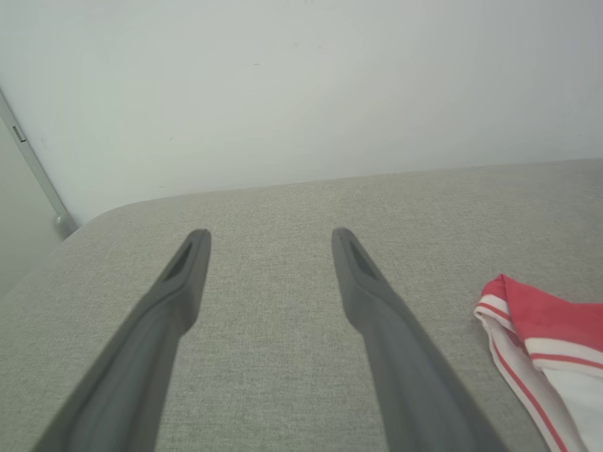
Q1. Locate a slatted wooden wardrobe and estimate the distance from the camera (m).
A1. I don't see a slatted wooden wardrobe.

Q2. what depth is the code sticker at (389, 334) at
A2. I can't spot any code sticker.

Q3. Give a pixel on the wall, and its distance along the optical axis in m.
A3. (321, 94), 0.59 m

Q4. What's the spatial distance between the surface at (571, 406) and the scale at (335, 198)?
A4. The camera can't see the scale from here.

